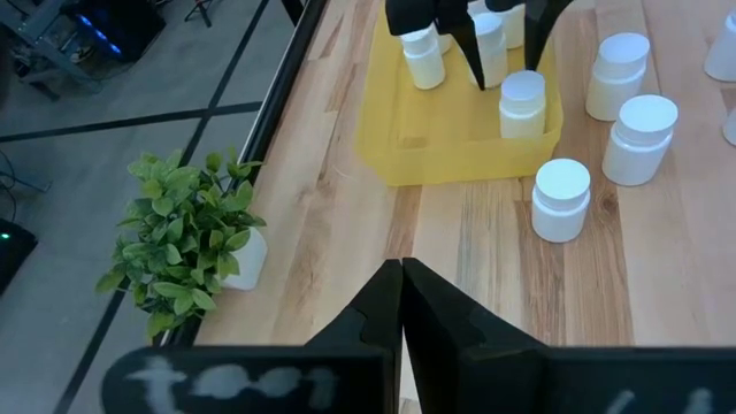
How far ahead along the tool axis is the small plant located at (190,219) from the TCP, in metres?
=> 0.200 metres
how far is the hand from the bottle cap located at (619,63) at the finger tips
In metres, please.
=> 0.306 metres
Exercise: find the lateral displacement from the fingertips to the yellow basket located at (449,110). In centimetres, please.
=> 7.9 centimetres to the right
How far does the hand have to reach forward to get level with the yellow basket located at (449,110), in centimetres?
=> 34.7 centimetres
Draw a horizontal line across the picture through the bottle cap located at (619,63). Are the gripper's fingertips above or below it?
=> below
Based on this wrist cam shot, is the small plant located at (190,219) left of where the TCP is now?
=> yes
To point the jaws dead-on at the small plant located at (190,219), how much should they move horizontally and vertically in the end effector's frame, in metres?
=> 0.166 metres to the left / 0.060 metres down
